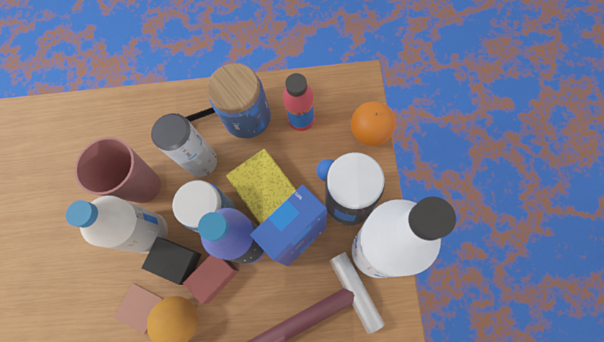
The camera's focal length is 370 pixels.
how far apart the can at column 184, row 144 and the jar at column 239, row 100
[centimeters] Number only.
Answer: 10
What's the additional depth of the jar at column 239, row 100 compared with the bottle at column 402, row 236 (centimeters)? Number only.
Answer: 21
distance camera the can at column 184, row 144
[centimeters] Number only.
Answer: 48
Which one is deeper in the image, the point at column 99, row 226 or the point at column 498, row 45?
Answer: point at column 498, row 45
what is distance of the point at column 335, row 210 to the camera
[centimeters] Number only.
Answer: 48
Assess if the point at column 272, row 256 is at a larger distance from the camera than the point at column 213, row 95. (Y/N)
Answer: N
